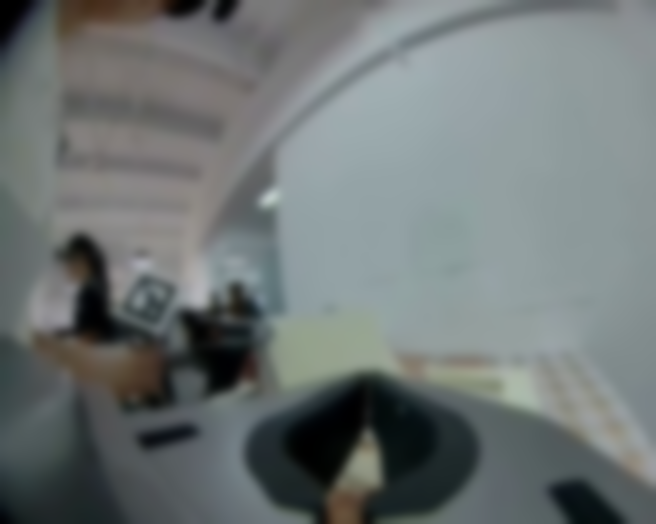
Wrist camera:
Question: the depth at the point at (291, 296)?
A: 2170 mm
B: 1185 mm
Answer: B

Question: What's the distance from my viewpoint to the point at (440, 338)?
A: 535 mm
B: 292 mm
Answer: A

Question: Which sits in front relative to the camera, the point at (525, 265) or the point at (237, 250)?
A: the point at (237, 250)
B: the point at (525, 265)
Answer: B

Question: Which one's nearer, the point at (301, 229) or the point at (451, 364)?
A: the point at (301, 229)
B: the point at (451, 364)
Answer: B

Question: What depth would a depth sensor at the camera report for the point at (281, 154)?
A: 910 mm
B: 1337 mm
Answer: B

